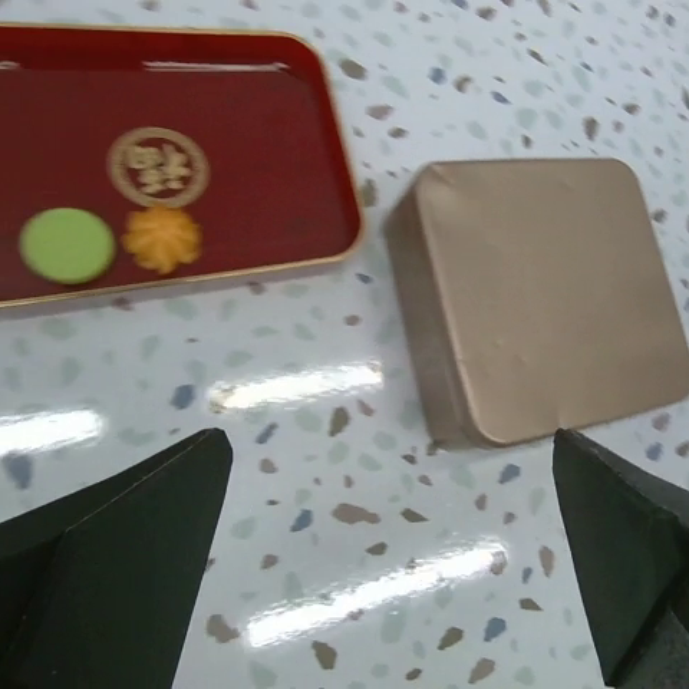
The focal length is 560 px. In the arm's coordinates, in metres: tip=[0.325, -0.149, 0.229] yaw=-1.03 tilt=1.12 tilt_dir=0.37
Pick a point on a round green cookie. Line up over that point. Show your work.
Round green cookie: pixel (68, 247)
Spot straight below the gripper: (287, 470)
Gap right in the image ≈ -0.132 m
Gap up in the image ≈ 0.121 m
Image right, in the arm's axes = (cos(yaw), sin(yaw)) = (cos(-1.03), sin(-1.03)) = (0.515, -0.857)
Image up, in the arm's axes = (-sin(yaw), cos(yaw)) = (0.857, 0.515)
Move = gap right × image right + gap up × image up = -0.132 × (0.515, -0.857) + 0.121 × (0.857, 0.515) = (0.036, 0.175) m
Goal = tip + move = (0.325, -0.149) + (0.036, 0.175) = (0.361, 0.026) m
Length of the move = √(0.036² + 0.175²) = 0.179 m
Lined up before the move (within 0.02 m)? 0.179 ≥ 0.02, so no
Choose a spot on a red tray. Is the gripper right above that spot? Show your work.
Red tray: pixel (48, 99)
Spot straight below the gripper: (287, 470)
Gap right in the image ≈ -0.157 m
Gap up in the image ≈ 0.218 m
Image right, in the arm's axes = (cos(yaw), sin(yaw)) = (cos(-1.03), sin(-1.03)) = (0.515, -0.857)
Image up, in the arm's axes = (-sin(yaw), cos(yaw)) = (0.857, 0.515)
Move = gap right × image right + gap up × image up = -0.157 × (0.515, -0.857) + 0.218 × (0.857, 0.515) = (0.106, 0.247) m
Goal = tip + move = (0.325, -0.149) + (0.106, 0.247) = (0.431, 0.098) m
Length of the move = √(0.106² + 0.247²) = 0.269 m
Lined up (within 0.02 m)? 0.269 ≥ 0.02, so no
